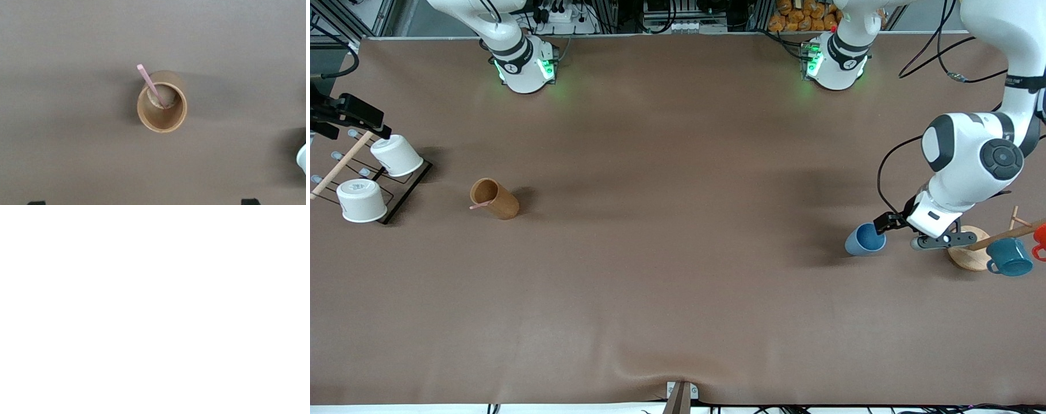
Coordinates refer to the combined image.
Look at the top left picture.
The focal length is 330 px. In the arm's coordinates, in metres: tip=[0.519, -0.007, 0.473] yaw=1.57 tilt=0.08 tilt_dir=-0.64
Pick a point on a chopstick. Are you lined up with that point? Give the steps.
Chopstick: pixel (151, 85)
Where the gripper would land: (171, 70)
Error right in the picture ~ -0.029 m
Error up in the picture ~ -0.008 m
Picture right, in the arm's axes = (cos(yaw), sin(yaw)) = (cos(1.57), sin(1.57)) = (0.001, 1.000)
Picture up, in the arm's axes = (-sin(yaw), cos(yaw)) = (-1.000, 0.001)
Move = error right * picture right + error up * picture up = -0.029 * (0.001, 1.000) + (-0.008) * (-1.000, 0.001) = (0.008, -0.029) m
Target = tip + move = (0.519, -0.007) + (0.008, -0.029) = (0.527, -0.036) m
Length of the move = sqrt(0.008**2 + (-0.029)**2) = 0.030 m
Lined up (within 0.02 m)? 0.030 >= 0.02, so no
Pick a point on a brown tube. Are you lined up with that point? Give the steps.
Brown tube: pixel (160, 109)
Where the gripper would land: (171, 70)
Error right in the picture ~ -0.021 m
Error up in the picture ~ -0.069 m
Picture right, in the arm's axes = (cos(yaw), sin(yaw)) = (cos(1.57), sin(1.57)) = (0.001, 1.000)
Picture up, in the arm's axes = (-sin(yaw), cos(yaw)) = (-1.000, 0.001)
Move = error right * picture right + error up * picture up = -0.021 * (0.001, 1.000) + (-0.069) * (-1.000, 0.001) = (0.069, -0.021) m
Target = tip + move = (0.519, -0.007) + (0.069, -0.021) = (0.588, -0.028) m
Length of the move = sqrt(0.069**2 + (-0.021)**2) = 0.072 m
Lined up (within 0.02 m)? 0.072 >= 0.02, so no
